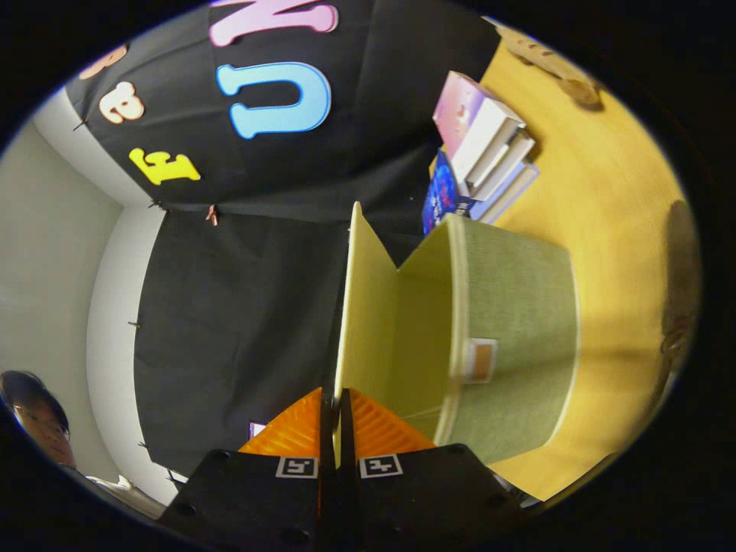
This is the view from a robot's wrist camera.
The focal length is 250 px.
Input: depth from camera for the point at (229, 166)
A) 282mm
B) 827mm
C) 483mm
Output: B
Input: Camera-to-storage box seen at (515, 337) range?
A) 84mm
B) 179mm
Output: B
Input: camera to the point at (481, 252) distance pls
A) 102mm
B) 201mm
Output: B
Input: At what distance from the camera does the point at (323, 167) appear?
A) 2121mm
B) 867mm
C) 1356mm
D) 554mm
Output: B
